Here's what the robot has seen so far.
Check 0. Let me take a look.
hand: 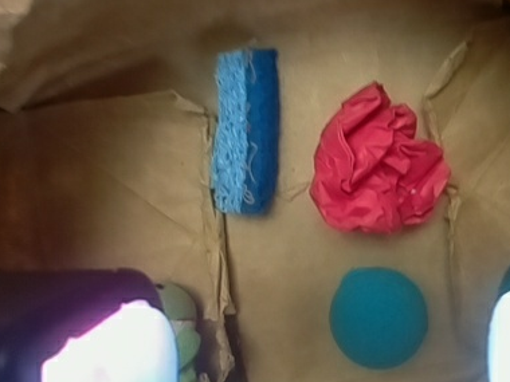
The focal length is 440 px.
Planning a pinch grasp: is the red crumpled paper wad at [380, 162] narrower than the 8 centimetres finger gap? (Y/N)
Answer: Y
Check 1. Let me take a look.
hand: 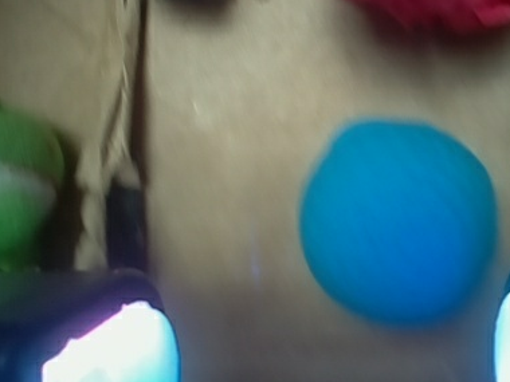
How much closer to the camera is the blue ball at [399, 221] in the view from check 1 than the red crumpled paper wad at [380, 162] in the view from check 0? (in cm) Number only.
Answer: 8.6
